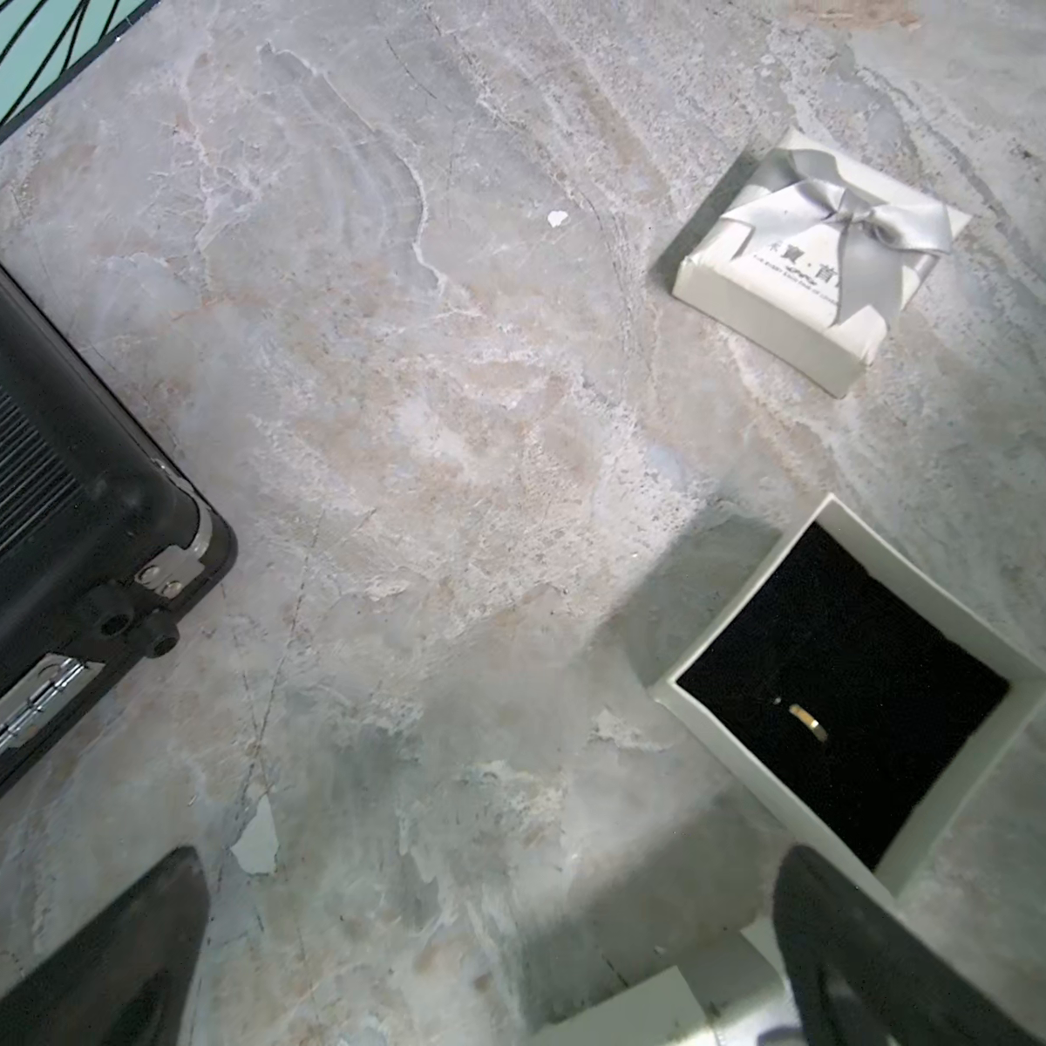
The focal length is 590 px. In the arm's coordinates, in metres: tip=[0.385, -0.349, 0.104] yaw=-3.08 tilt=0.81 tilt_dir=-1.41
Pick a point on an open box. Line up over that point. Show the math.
Open box: pixel (841, 690)
Spot straight below the gripper: (518, 809)
Error right in the image: about 0.094 m
Error up in the image: about 0.032 m
Image right, in the arm's axes = (cos(yaw), sin(yaw)) = (cos(-3.08), sin(-3.08)) = (-0.998, -0.062)
Image up, in the arm's axes = (-sin(yaw), cos(yaw)) = (0.062, -0.998)
Move = error right * image right + error up * image up = 0.094 * (-0.998, -0.062) + 0.032 * (0.062, -0.998) = (-0.092, -0.038) m
Target = tip + move = (0.385, -0.349) + (-0.092, -0.038) = (0.293, -0.387) m
Length of the move = sqrt((-0.092)^2 + (-0.038)^2) = 0.100 m
Lined up to begin with (within 0.02 m)? 0.100 >= 0.02, so no
